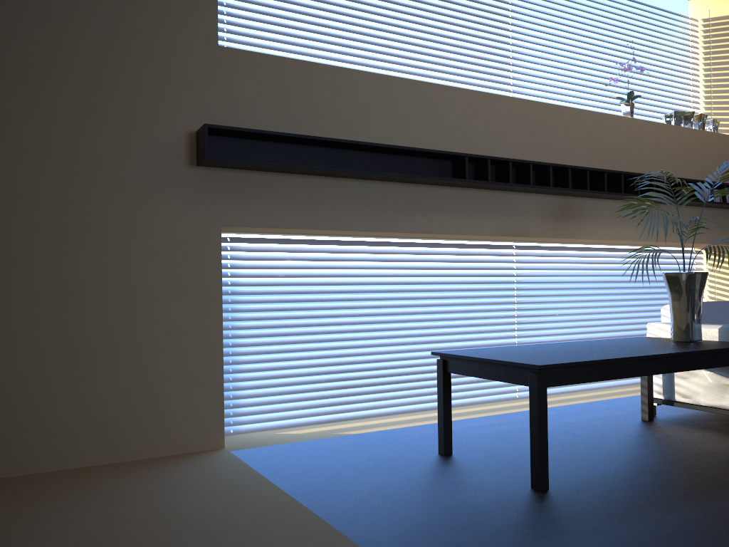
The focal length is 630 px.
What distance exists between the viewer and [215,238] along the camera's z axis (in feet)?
13.0

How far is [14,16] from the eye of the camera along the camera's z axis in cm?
344

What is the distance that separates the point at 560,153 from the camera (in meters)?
5.39

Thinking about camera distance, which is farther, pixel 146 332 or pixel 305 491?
pixel 146 332

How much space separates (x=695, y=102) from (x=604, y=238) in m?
2.47

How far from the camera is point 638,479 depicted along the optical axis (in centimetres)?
316

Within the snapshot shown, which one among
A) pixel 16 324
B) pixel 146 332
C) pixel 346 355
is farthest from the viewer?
pixel 346 355

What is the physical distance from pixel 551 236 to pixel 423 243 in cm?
112

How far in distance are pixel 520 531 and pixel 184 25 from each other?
3397 mm

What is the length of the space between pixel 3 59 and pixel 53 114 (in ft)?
1.17

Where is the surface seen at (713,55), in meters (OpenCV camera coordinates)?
(3.75, -2.52, 6.78)

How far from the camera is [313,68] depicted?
4293 mm

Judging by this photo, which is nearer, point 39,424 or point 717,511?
point 717,511

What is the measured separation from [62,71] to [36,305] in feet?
4.34

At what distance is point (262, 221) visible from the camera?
4106 mm

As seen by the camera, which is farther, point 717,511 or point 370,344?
point 370,344

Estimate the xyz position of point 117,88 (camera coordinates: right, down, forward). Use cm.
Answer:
(-144, -118, 369)

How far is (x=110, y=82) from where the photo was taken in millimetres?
3674

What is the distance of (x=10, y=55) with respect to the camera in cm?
343

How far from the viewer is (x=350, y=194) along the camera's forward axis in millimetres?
4417

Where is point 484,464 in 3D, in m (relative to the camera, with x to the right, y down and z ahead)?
(0.66, 0.96, 3.50)

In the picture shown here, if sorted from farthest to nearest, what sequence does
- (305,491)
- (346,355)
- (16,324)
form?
1. (346,355)
2. (16,324)
3. (305,491)

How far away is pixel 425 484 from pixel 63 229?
2.42 meters
